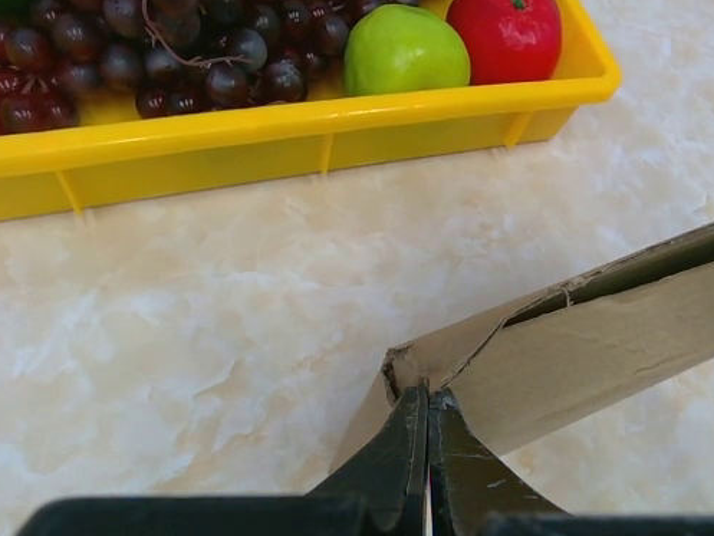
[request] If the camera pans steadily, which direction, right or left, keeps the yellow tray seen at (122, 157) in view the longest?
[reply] left
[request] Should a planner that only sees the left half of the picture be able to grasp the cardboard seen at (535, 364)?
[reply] no
